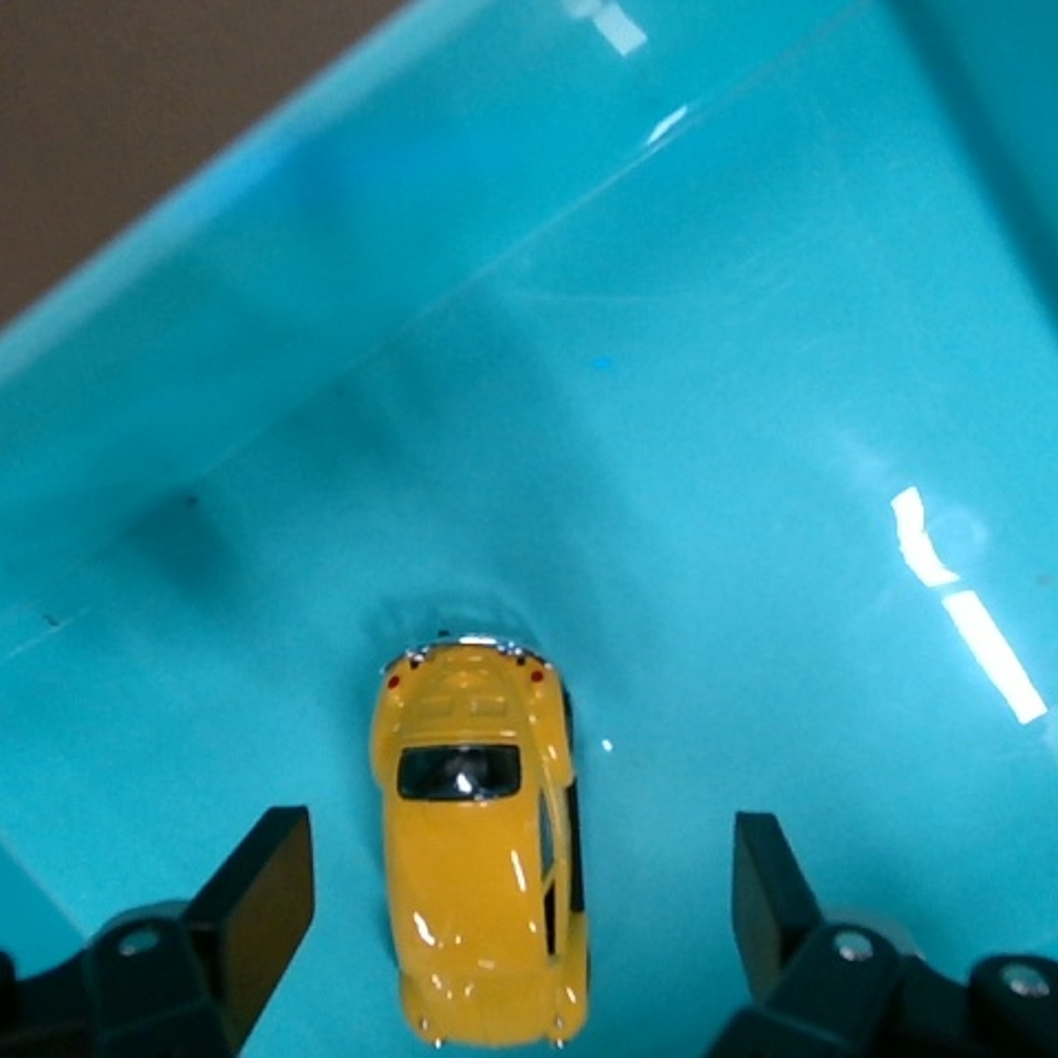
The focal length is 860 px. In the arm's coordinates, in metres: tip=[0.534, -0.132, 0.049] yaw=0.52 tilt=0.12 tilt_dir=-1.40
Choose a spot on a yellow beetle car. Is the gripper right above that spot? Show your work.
Yellow beetle car: at (474, 834)
Going straight down, the gripper lands at: (538, 786)
Offset right in the image ≈ -0.014 m
Offset up in the image ≈ -0.010 m
Image right, in the arm's axes = (cos(yaw), sin(yaw)) = (cos(0.52), sin(0.52)) = (0.868, 0.497)
Image up, in the arm's axes = (-sin(yaw), cos(yaw)) = (-0.497, 0.868)
Move = offset right · image right + offset up · image up = -0.014 · (0.868, 0.497) + (-0.010) · (-0.497, 0.868) = (-0.007, -0.016) m
Target = tip + move = (0.534, -0.132) + (-0.007, -0.016) = (0.527, -0.148) m
Length of the move = √((-0.007)² + (-0.016)²) = 0.017 m
Lined up (within 0.02 m)? 0.017 < 0.02, so yes
